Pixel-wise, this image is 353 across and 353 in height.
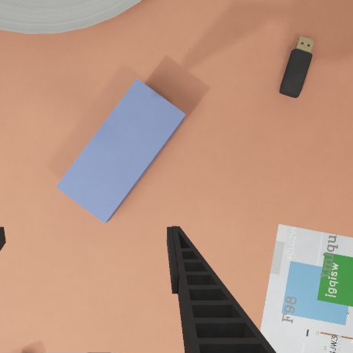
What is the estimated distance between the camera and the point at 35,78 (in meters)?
0.300

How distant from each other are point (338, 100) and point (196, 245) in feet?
0.532

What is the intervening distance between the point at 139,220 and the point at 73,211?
52 mm

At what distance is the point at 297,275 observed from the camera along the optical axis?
307 millimetres

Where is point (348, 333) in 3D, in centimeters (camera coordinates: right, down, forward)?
(13.4, 12.2, 30.8)

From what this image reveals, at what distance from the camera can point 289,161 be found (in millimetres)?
310

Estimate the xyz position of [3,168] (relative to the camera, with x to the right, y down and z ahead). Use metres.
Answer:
(-0.137, -0.007, 0.296)

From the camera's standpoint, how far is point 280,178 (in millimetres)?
309

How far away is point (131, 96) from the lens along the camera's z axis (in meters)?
0.272

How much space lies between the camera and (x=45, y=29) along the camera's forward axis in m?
0.280

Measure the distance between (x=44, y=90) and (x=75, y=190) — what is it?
0.302 feet

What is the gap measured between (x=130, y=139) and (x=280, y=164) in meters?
0.123

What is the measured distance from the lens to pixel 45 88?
30.1 cm

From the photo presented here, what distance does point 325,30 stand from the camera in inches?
12.45
